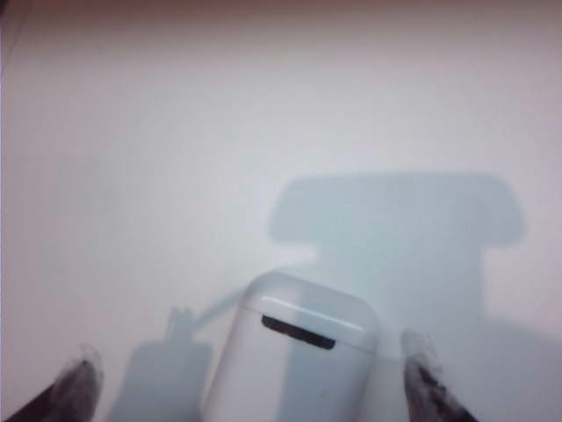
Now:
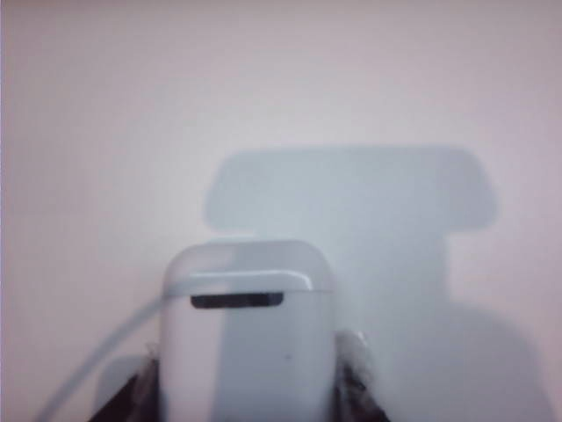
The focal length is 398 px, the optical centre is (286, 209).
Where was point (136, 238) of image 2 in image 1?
[202, 263]
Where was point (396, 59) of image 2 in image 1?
[420, 123]
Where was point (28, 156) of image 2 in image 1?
[119, 194]
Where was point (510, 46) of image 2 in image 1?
[520, 114]
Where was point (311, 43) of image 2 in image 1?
[349, 108]
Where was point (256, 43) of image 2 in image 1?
[304, 107]
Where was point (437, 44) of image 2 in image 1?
[456, 111]
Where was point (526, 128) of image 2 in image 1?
[531, 186]
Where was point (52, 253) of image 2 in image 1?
[135, 272]
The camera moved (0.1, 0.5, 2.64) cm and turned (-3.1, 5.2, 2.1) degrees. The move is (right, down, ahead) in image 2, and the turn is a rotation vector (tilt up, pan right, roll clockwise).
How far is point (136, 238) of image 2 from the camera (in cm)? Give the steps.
Match in image 1: (202, 263)
Lens distortion: small
Without the rotation = (202, 263) rotated by (3.1, -5.2, -2.1) degrees = (166, 246)
Shift in x = 166 - 136 = 30 px
Pixels from centre = 166 - 286 = -120 px
Depth = (focal length * move right - pixels from centre * move ahead) / shift = (398 * 0.1 - (-120) * 2.64) / 30 = (39.8 - (-316.8)) / 30 = 356.6 / 30 = 11.9 cm
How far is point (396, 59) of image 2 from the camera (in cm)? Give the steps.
Match in image 1: (420, 123)
Lens distortion: small
Without the rotation = (420, 123) rotated by (3.1, -5.2, -2.1) degrees = (379, 99)
Shift in y = 99 - 59 = 40 px
Pixels from centre = 99 - 209 = -110 px
Depth = (focal length * move down - pixels from centre * move ahead) / shift = (398 * 0.5 - (-110) * 2.64) / 40 = (199 - (-290.4)) / 40 = 489.4 / 40 = 12.2 cm
